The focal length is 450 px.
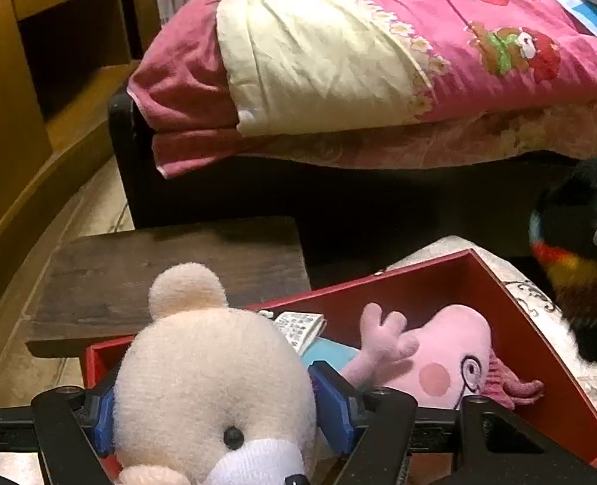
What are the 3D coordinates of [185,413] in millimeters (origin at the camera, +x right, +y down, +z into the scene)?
(-26, 40, 96)

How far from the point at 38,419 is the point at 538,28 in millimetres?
532

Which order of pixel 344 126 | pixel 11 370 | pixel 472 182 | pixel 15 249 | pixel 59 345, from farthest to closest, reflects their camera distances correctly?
1. pixel 15 249
2. pixel 11 370
3. pixel 472 182
4. pixel 344 126
5. pixel 59 345

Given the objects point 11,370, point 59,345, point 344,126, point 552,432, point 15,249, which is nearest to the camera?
point 552,432

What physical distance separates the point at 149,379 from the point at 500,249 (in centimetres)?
54.7

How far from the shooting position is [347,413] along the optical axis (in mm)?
98

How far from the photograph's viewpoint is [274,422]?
102mm

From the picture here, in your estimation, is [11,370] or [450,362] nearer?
[450,362]

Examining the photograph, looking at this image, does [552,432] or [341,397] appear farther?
[552,432]

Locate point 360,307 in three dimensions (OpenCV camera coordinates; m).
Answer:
(0.044, 0.045, 0.311)

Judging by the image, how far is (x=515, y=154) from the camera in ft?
1.51

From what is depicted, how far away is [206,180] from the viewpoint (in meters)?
0.46

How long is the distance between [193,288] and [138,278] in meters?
0.32

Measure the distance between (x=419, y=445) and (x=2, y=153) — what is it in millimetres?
831

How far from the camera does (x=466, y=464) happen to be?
6.9 cm

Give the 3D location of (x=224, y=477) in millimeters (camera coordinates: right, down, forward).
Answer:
(-15, 53, 89)

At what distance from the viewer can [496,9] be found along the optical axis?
0.41m

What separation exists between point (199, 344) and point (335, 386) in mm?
37

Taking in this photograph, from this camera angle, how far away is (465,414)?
0.09 meters

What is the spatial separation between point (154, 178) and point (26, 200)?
18.98 inches

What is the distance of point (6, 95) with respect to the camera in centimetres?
66.5

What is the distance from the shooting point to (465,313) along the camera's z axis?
0.835ft
